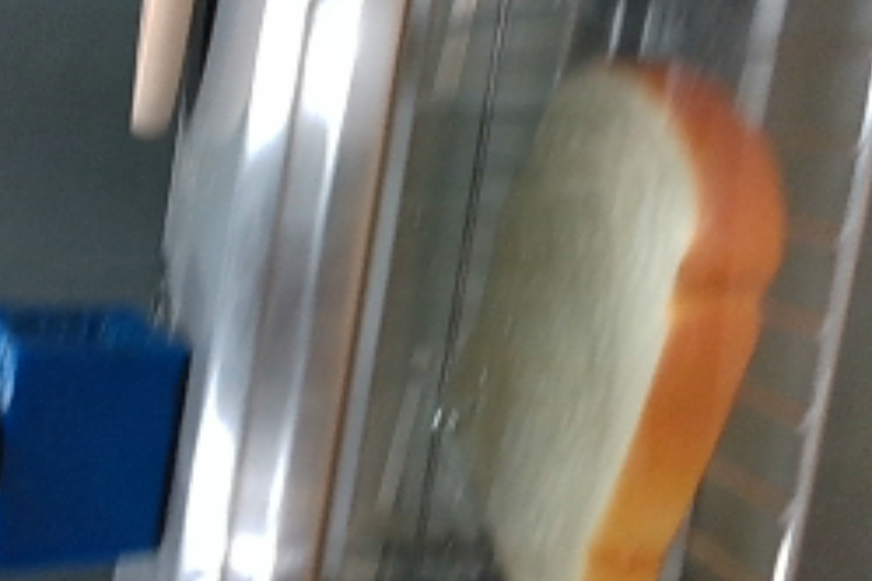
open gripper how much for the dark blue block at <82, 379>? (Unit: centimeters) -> 3.7 cm.
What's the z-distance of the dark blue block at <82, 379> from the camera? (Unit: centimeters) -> 23.8 cm.
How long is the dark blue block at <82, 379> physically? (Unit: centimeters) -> 6.0 cm.
